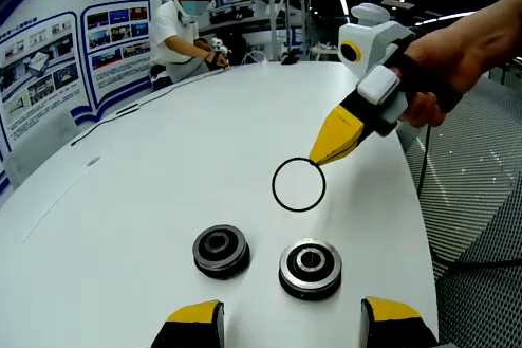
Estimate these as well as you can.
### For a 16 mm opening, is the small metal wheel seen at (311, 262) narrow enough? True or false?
False

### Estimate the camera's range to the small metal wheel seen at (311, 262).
About 14.5 cm.

